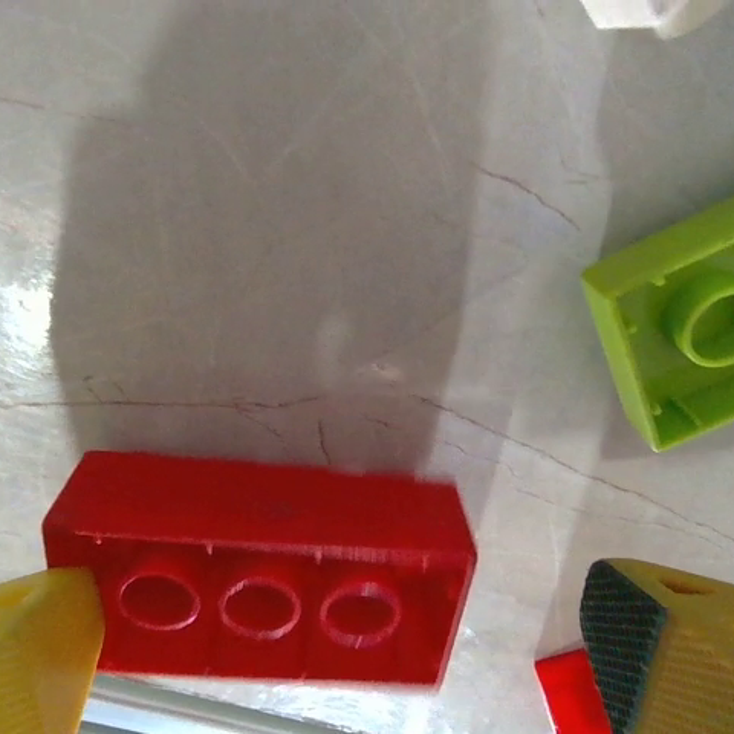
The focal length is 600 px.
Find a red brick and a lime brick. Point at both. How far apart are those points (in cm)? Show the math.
Red brick: at (262, 569), depth ≈ 9.1 cm
Lime brick: at (731, 306), depth ≈ 9.0 cm
Difference across the image ≈ 8.1 cm
Depth difference = 9.1 - 9.0 = 0.1 cm
Straight-line distance = sqrt(difference across the image^2 + depth difference^2) = sqrt(8.1^2 + 0.1^2) = 8.1 cm
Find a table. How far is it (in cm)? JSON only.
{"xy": [234, 230], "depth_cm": 8.9}
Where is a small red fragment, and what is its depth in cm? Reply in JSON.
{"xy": [568, 688], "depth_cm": 13.6}
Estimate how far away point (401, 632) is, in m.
0.098
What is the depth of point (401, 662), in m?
0.100
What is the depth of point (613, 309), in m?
0.085
